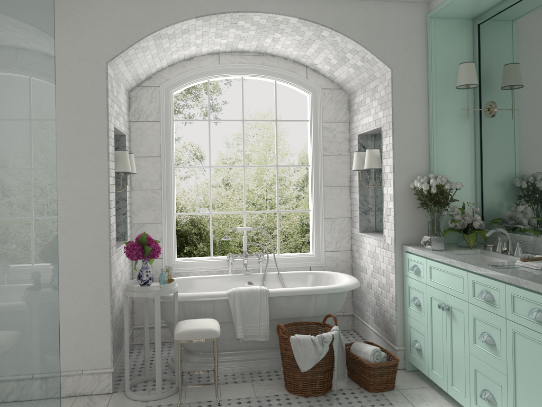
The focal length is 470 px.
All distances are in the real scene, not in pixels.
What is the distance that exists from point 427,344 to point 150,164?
3281mm

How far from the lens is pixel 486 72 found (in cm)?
419

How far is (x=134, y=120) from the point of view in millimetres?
5115

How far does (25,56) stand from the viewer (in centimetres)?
224

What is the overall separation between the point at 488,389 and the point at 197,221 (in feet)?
25.6

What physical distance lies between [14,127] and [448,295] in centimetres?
306

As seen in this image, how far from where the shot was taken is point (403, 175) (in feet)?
14.1

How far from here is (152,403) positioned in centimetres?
372

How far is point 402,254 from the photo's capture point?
4300 mm

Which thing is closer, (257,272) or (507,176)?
(507,176)

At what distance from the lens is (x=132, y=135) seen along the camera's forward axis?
16.8 feet

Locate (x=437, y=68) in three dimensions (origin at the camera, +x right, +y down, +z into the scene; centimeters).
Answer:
(153, -106, 430)

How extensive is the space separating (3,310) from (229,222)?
8423mm

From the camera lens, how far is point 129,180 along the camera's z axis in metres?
5.06

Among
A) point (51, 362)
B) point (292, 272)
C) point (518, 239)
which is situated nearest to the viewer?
point (51, 362)

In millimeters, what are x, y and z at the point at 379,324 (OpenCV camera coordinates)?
(1083, 1401, 4671)

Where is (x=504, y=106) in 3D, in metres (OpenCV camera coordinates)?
(1.96, -0.65, 3.95)

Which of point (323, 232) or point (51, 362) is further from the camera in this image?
point (323, 232)

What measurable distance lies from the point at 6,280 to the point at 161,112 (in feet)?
11.1

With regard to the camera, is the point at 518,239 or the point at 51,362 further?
the point at 518,239

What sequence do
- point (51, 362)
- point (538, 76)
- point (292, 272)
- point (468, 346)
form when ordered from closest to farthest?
point (51, 362), point (468, 346), point (538, 76), point (292, 272)

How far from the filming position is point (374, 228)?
5230 mm

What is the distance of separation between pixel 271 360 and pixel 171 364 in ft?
3.07
